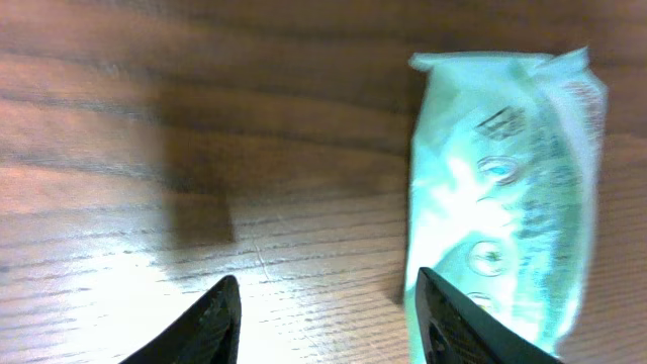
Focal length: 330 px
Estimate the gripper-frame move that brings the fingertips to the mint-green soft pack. right by 2.6 in; up by 1.5 in; forward by 1.6 in
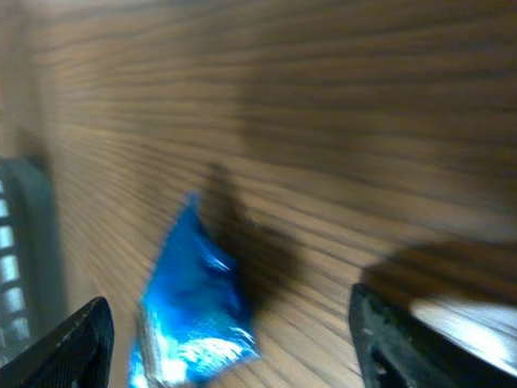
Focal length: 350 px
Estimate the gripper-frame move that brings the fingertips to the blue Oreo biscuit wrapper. left by 0.4 in; down by 0.7 in; forward by 0.4 in
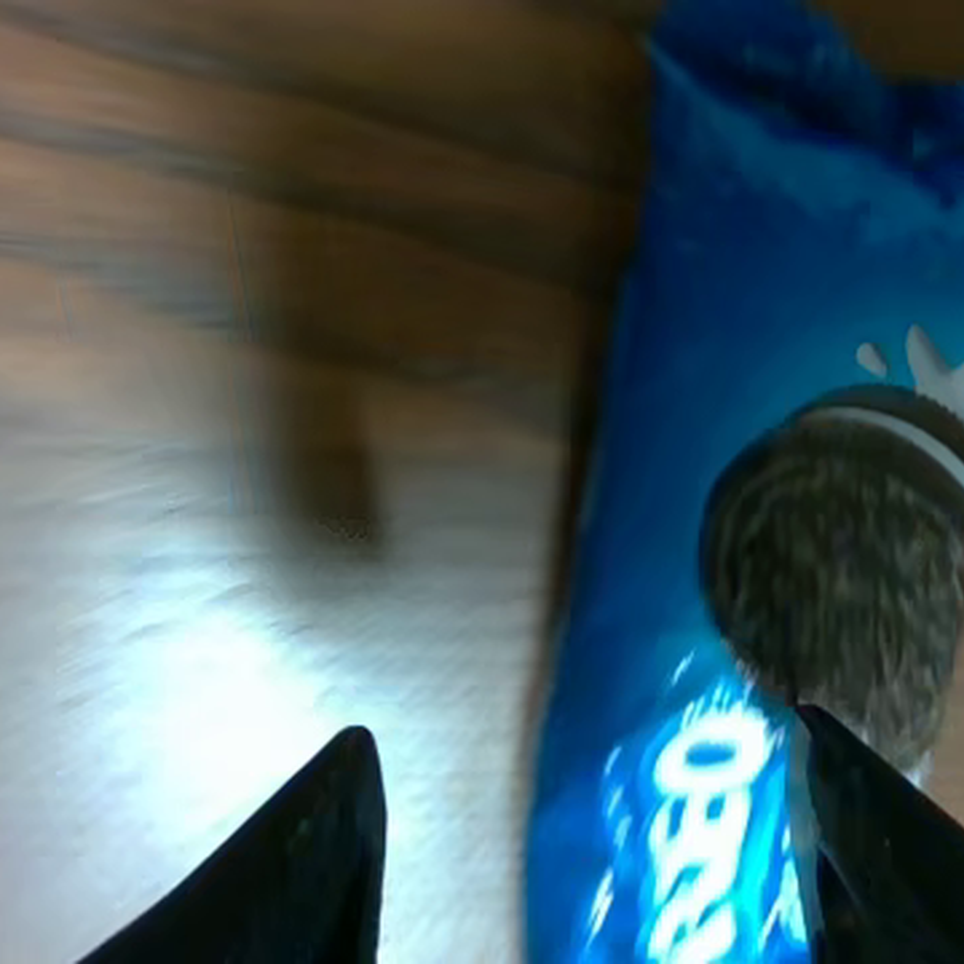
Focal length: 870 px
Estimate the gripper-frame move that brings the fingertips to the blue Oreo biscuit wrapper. right by 1.4 in; up by 2.2 in; forward by 1.4 in
